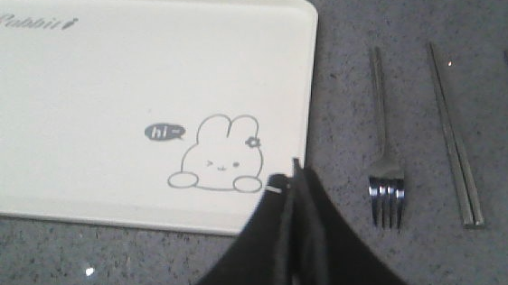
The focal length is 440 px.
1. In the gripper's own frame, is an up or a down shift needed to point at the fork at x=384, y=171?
down
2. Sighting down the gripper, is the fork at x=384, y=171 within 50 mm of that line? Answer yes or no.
No.
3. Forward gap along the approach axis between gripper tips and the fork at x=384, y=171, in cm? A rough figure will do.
18
